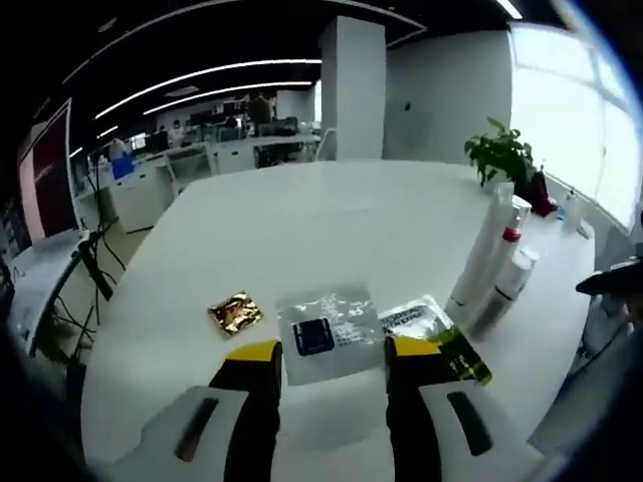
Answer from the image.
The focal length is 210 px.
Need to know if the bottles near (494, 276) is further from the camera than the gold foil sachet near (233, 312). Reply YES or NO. NO.
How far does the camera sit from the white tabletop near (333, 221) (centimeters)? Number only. 47.9
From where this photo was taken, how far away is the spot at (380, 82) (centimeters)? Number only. 228.1
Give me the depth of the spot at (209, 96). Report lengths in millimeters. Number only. 3510
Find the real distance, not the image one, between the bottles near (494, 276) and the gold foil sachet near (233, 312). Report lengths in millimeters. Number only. 337
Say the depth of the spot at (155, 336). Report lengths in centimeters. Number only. 20.5
